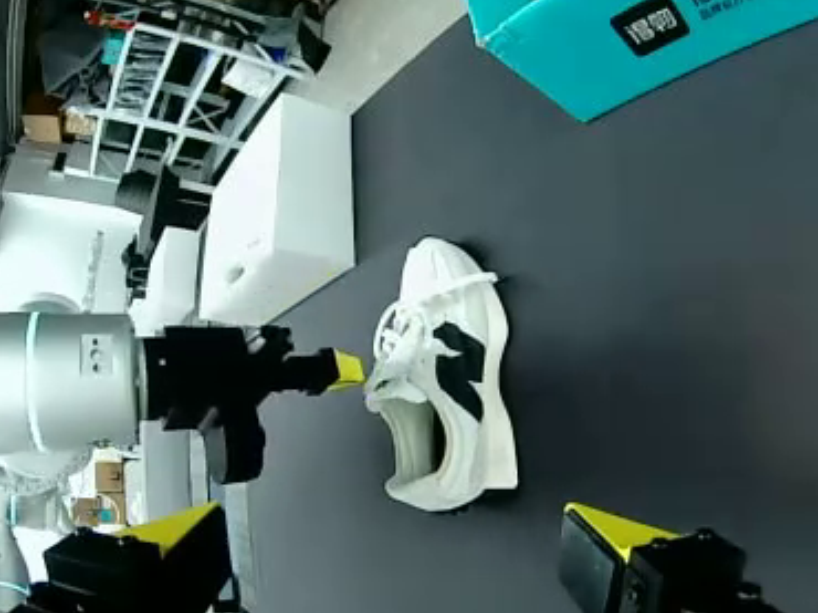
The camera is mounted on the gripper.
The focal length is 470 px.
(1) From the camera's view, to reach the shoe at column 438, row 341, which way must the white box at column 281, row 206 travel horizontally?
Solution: right
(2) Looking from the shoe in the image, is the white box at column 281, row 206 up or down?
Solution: up
